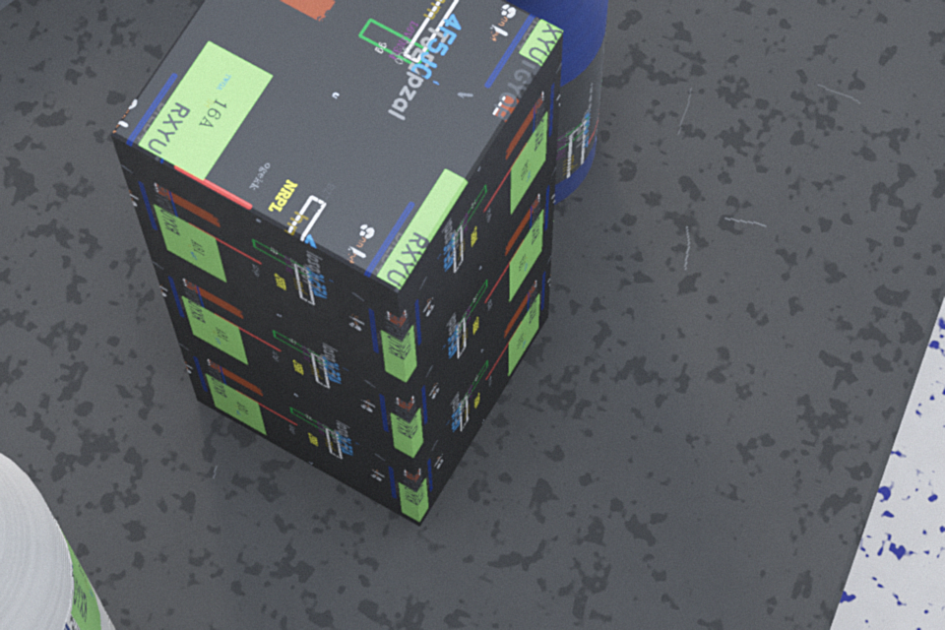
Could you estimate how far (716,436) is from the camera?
0.768 m

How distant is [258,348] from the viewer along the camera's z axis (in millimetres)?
687

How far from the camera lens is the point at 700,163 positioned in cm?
79.6

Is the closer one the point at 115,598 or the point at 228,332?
the point at 228,332

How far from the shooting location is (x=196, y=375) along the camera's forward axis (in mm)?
747

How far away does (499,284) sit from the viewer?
0.687 meters

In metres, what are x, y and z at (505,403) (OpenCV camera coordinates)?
(0.009, 0.024, 0.772)

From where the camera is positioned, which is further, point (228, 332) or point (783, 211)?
point (783, 211)

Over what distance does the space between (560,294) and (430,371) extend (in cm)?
12.7

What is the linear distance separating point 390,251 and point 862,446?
22.3cm

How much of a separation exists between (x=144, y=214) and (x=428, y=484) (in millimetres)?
137

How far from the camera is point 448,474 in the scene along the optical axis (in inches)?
29.87

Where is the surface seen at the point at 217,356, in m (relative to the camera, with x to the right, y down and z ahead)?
(-0.066, 0.011, 0.717)

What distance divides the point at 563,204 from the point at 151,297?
0.120 meters

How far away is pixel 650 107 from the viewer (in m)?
0.802

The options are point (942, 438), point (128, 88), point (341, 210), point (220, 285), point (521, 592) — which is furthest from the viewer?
point (942, 438)

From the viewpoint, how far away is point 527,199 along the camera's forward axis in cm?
66.4
